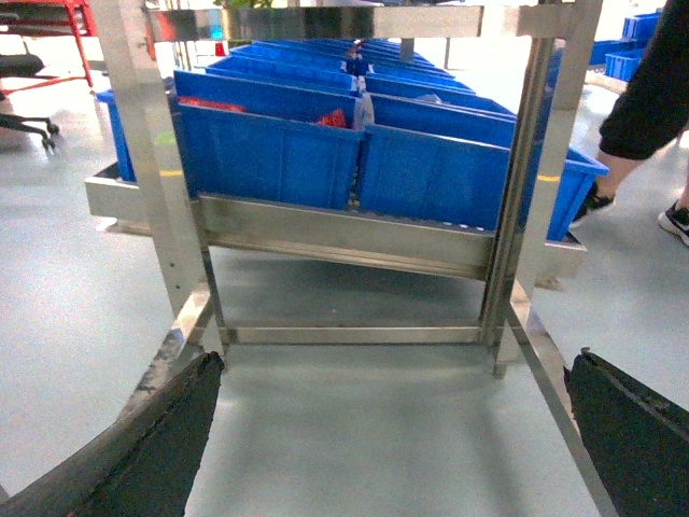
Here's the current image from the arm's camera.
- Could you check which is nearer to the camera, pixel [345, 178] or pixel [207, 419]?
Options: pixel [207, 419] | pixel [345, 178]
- pixel [207, 419]
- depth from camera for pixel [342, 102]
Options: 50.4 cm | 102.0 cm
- 102.0 cm
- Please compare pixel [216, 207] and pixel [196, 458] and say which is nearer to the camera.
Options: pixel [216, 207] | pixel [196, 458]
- pixel [196, 458]
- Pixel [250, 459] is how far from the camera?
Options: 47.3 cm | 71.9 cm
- 71.9 cm
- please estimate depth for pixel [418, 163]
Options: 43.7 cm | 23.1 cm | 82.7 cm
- 82.7 cm
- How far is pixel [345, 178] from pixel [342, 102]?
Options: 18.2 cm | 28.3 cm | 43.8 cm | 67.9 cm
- 28.3 cm
